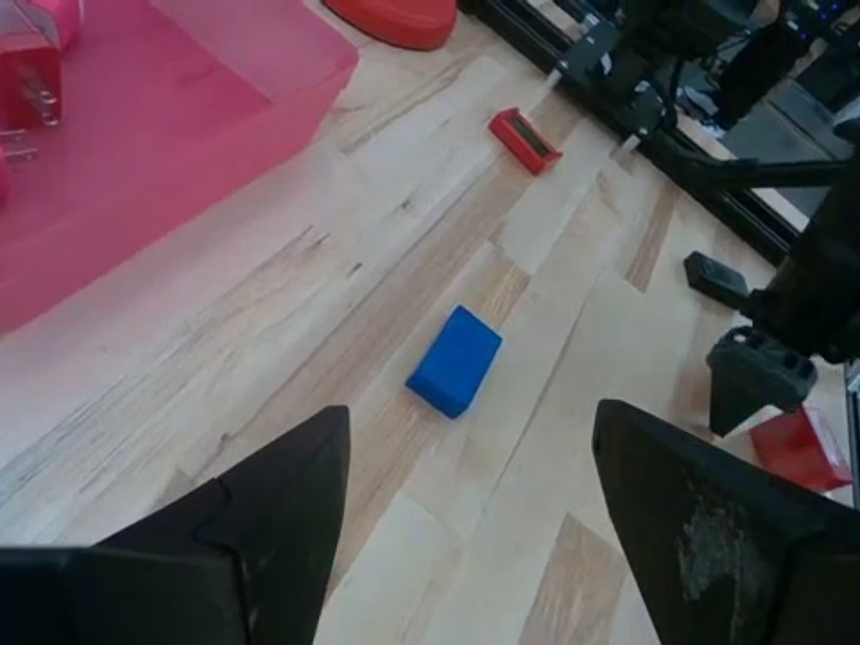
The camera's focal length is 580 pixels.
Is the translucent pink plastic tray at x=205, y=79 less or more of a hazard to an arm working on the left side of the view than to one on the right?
More.
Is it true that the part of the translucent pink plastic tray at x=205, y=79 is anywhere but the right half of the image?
Yes.
